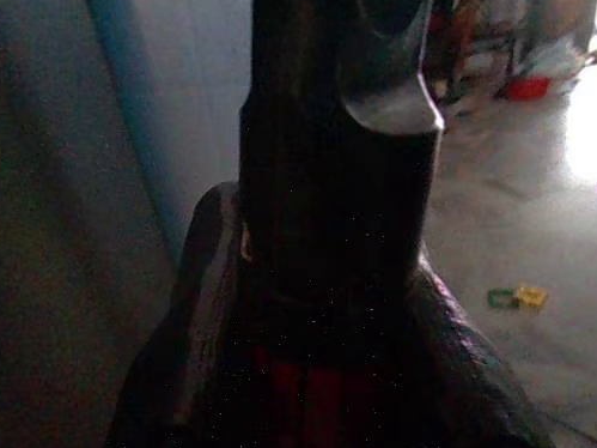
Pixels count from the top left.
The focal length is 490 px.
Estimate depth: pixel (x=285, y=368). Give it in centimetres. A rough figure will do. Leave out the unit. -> 7
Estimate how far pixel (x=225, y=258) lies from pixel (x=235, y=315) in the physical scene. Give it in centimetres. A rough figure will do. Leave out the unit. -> 1
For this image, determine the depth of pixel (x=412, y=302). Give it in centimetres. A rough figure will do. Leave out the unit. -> 7
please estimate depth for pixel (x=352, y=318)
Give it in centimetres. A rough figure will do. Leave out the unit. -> 7
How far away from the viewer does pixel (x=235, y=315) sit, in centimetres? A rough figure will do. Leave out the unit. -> 7
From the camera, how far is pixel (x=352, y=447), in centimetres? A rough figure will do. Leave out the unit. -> 8
